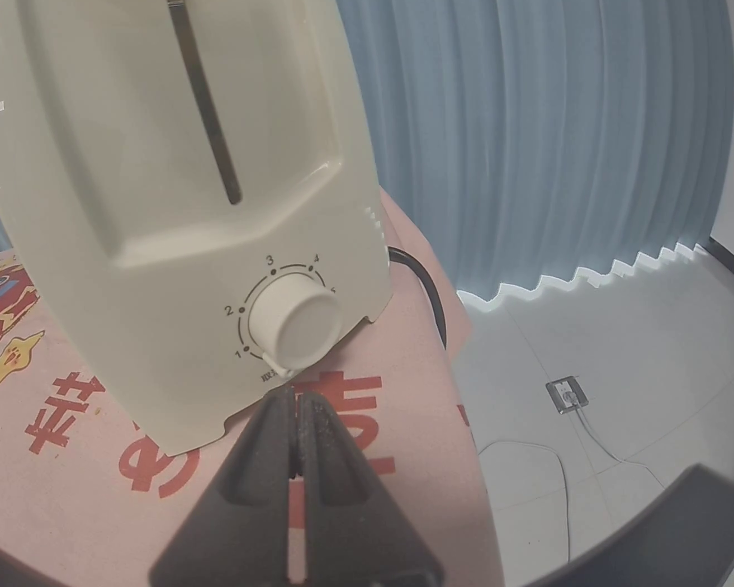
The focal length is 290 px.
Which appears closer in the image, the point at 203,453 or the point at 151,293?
the point at 151,293

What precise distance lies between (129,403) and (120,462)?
0.053m

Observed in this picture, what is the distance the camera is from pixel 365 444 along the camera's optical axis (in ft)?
0.330

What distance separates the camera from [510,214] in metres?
0.995

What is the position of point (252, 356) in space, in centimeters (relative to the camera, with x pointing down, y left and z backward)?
(2.1, 3.6, -9.0)

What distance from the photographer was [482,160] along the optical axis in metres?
0.858

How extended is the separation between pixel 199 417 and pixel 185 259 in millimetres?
57

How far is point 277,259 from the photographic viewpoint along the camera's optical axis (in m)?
0.083

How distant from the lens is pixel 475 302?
49.18 inches

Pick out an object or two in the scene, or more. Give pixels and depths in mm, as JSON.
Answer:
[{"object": "dial", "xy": [292, 323], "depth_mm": 81}]

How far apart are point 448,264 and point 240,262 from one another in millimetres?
1089

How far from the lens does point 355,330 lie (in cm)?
13.9

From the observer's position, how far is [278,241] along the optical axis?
8.2 centimetres

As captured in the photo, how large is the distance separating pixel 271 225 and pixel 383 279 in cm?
6.8

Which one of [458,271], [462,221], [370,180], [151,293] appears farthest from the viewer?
[458,271]

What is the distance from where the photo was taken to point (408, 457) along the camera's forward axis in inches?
3.81

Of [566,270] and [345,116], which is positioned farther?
[566,270]

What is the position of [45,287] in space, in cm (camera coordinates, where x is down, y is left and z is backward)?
(0.2, 7.0, -4.0)
